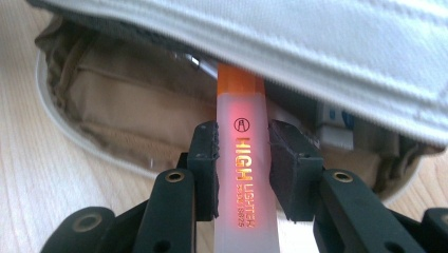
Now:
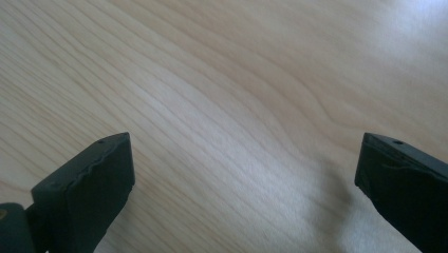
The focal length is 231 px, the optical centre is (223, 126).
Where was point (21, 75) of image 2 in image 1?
out of view
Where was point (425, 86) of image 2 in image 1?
out of view
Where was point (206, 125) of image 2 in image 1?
out of view
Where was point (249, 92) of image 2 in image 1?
out of view
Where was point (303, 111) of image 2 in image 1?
out of view
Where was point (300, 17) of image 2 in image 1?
out of view
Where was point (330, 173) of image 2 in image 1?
out of view
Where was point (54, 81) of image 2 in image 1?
out of view
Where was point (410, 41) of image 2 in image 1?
out of view
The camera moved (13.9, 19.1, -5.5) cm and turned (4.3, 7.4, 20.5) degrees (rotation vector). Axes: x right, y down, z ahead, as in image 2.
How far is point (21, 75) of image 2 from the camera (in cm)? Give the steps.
In image 1: out of view, so can't triangulate
Depth by eye ≈ 12.6 cm
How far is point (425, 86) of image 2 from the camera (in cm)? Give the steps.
In image 1: out of view, so can't triangulate
Depth by eye ≈ 12.6 cm
